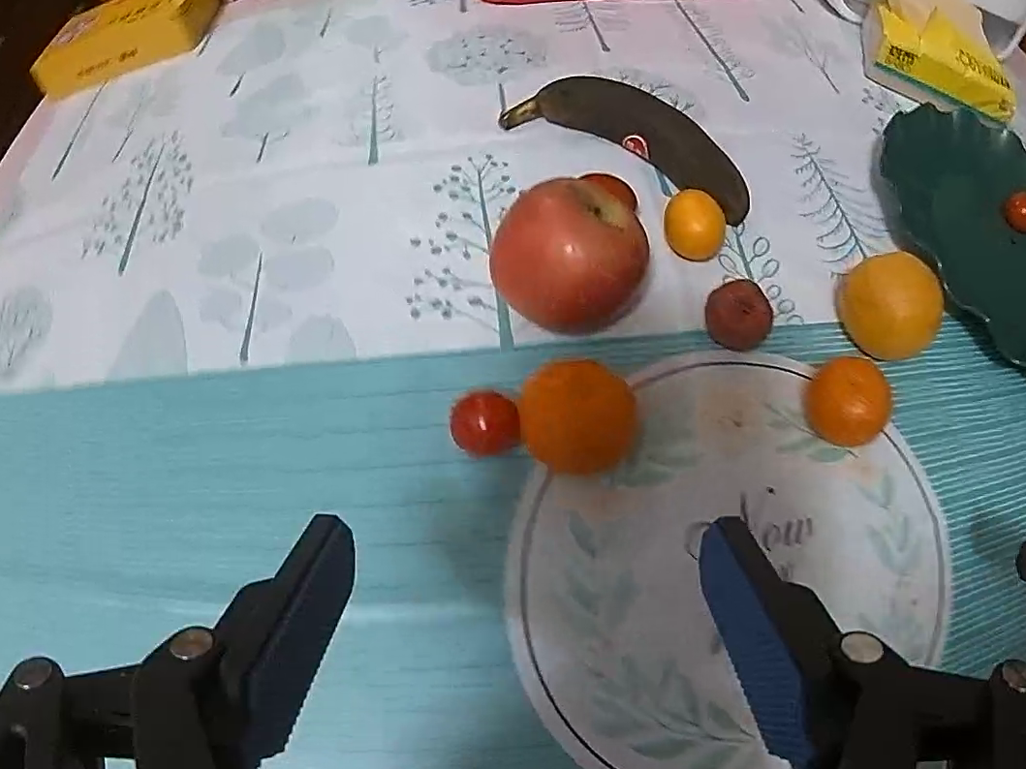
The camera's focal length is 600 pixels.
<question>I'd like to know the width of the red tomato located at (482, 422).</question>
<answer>2.7 centimeters</answer>
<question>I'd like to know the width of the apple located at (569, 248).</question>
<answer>6.2 centimeters</answer>
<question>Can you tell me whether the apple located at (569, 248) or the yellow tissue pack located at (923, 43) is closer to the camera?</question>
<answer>The apple</answer>
